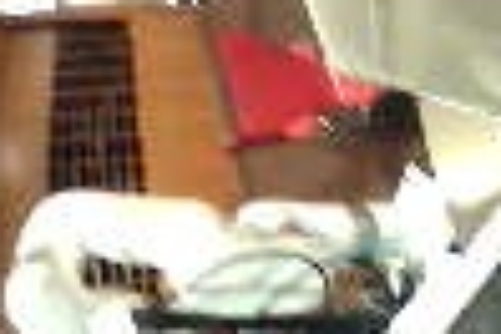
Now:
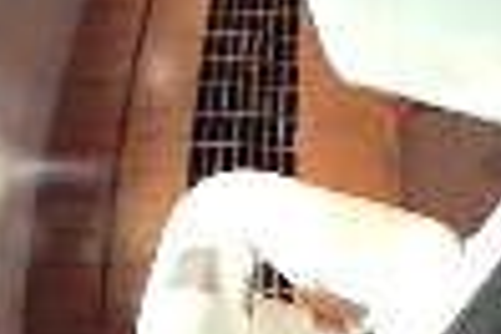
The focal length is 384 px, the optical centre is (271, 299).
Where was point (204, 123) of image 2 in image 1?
hidden
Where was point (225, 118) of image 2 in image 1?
hidden
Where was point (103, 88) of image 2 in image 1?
out of view
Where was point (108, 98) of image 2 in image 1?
out of view
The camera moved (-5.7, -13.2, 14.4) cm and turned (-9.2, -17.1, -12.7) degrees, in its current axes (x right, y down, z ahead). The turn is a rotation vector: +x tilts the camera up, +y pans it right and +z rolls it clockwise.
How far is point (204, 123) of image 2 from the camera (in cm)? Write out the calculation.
Match in image 1: hidden, so can't triangulate
Estimated depth ≈ 301.4 cm
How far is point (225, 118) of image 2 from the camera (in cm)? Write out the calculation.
Match in image 1: hidden, so can't triangulate
Estimated depth ≈ 302.9 cm
